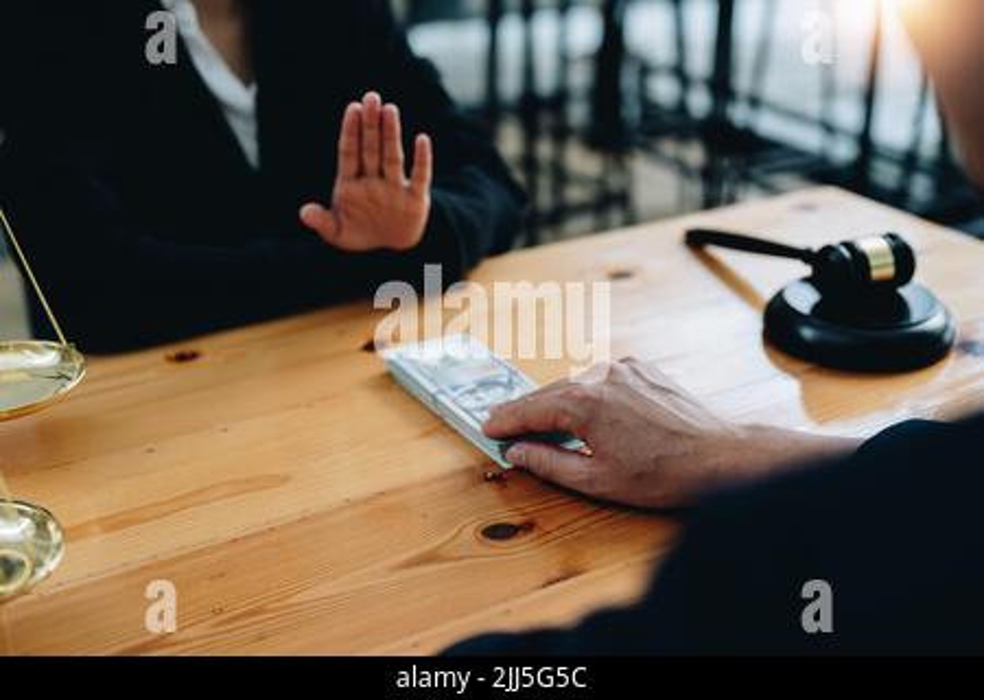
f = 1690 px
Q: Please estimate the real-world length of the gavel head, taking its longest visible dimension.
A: 0.08 meters
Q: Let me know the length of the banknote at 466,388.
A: 0.16 meters
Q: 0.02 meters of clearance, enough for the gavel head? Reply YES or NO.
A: NO
